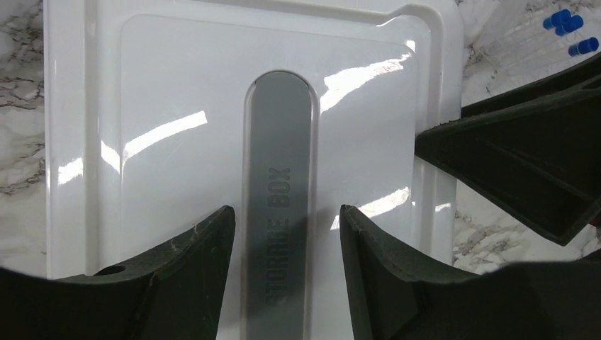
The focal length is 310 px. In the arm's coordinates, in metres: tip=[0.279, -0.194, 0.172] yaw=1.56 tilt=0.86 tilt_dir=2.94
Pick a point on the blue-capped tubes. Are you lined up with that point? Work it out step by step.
Blue-capped tubes: pixel (571, 24)
Where the gripper would land if it went straight down: (286, 211)
Gap right in the picture ≈ 0.267 m
Gap up in the picture ≈ 0.147 m
Picture right, in the arm's axes = (cos(yaw), sin(yaw)) = (cos(1.56), sin(1.56)) = (0.011, 1.000)
Picture up, in the arm's axes = (-sin(yaw), cos(yaw)) = (-1.000, 0.011)
Move = gap right * picture right + gap up * picture up = 0.267 * (0.011, 1.000) + 0.147 * (-1.000, 0.011) = (-0.144, 0.269) m
New position = tip + move = (0.279, -0.194) + (-0.144, 0.269) = (0.135, 0.075) m
Distance to move = sqrt((-0.144)^2 + 0.269^2) = 0.305 m
Lined up (within 0.02 m)? 0.305 >= 0.02, so no
